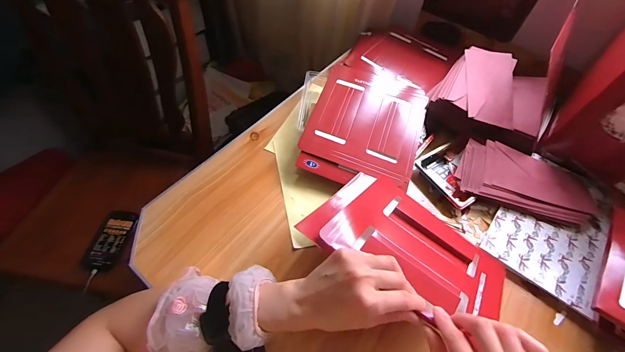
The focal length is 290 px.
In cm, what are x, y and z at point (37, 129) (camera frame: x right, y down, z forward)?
(-83.2, -14.1, 88.3)

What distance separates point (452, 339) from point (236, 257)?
293 millimetres

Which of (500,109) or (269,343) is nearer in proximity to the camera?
(269,343)

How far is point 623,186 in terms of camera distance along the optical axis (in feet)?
1.60

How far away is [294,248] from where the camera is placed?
44.7 cm

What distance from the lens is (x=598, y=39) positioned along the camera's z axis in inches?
22.62

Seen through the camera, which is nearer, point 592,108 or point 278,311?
point 278,311

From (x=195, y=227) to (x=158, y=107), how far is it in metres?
0.52

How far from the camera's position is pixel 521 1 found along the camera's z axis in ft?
2.05

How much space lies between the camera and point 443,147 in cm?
55.3

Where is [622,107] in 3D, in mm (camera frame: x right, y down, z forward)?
(468, -104, 441)

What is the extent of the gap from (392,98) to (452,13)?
1.114 ft

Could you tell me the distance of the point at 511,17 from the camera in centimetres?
65.5

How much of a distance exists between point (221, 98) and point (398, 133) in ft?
2.99

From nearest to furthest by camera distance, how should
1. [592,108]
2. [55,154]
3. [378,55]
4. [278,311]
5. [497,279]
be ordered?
[278,311], [497,279], [592,108], [378,55], [55,154]

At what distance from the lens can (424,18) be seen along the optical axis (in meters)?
0.76

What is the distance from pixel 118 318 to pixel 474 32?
90.0 cm

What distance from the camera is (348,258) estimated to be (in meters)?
0.31

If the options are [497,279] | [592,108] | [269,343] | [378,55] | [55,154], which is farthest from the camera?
[55,154]

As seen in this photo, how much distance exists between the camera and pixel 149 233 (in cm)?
44.1

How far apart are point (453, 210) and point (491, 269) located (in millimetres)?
114

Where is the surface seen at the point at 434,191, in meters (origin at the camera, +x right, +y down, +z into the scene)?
(0.216, 0.028, 0.518)

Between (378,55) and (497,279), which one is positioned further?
(378,55)
